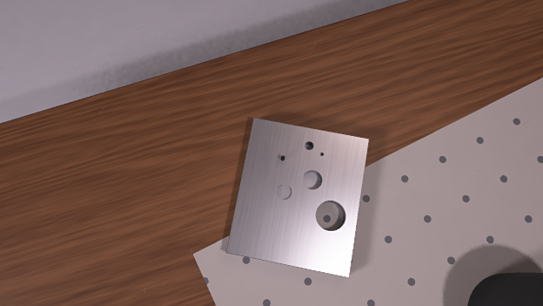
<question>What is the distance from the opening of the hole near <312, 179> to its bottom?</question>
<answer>roughly 15 mm</answer>
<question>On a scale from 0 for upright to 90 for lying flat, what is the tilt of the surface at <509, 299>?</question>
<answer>roughly 2°</answer>
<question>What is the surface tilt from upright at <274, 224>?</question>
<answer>roughly 90°</answer>
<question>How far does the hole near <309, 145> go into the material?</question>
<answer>roughly 17 mm</answer>
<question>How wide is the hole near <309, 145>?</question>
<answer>roughly 10 mm</answer>
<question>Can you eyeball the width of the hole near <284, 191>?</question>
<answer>roughly 17 mm</answer>
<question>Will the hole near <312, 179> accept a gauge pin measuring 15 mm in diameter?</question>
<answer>yes</answer>
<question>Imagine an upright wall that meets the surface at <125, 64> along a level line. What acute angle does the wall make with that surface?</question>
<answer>roughly 90°</answer>
